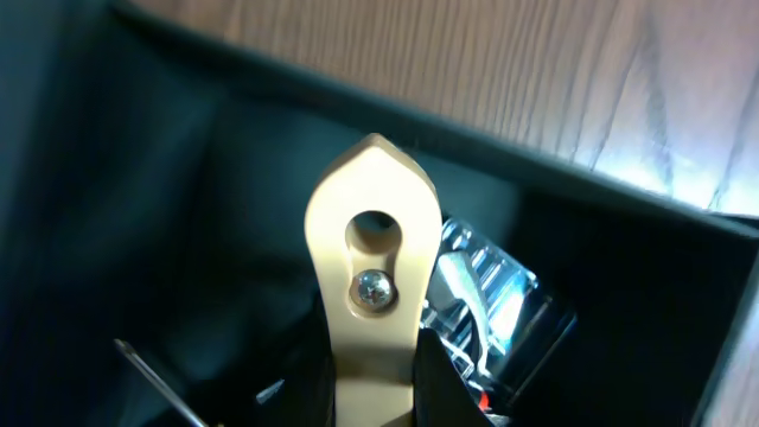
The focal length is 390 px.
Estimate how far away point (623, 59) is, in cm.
17.7
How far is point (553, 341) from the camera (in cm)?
16.7
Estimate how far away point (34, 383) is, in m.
0.108
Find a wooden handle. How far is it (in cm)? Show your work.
Position in the image: (375, 182)
Opposite edges: (318, 280), (428, 280)
Size in pixels = 428 - 318 = 110 px
Actual size ~ 2.2 cm
Distance = focal length * actual size / size in pixels = 390 * 2.2 / 110 = 7.8 cm
